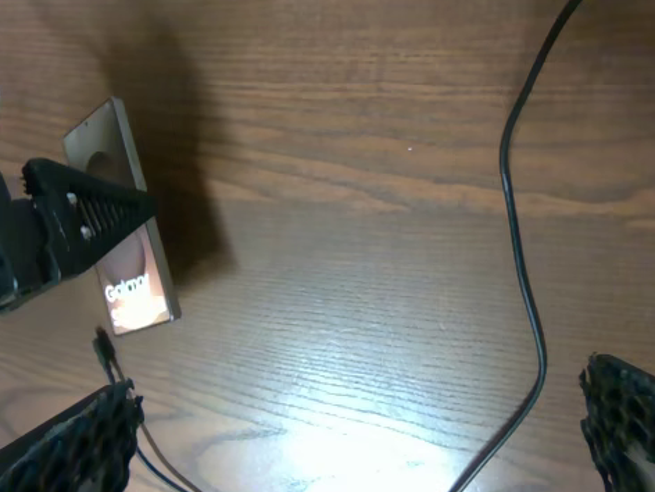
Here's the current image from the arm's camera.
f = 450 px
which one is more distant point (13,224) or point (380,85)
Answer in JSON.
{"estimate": "point (380,85)"}
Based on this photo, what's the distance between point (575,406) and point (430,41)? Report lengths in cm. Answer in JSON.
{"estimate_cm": 26.7}
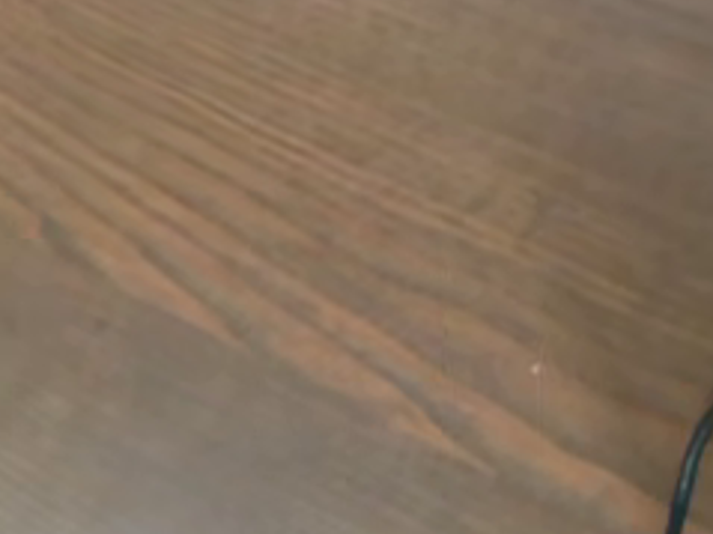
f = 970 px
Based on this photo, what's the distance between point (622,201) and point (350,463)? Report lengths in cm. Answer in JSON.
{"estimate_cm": 14.8}
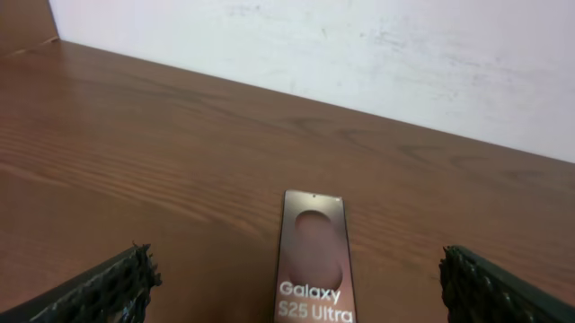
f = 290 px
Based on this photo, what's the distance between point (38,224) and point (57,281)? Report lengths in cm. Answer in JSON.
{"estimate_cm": 7.1}
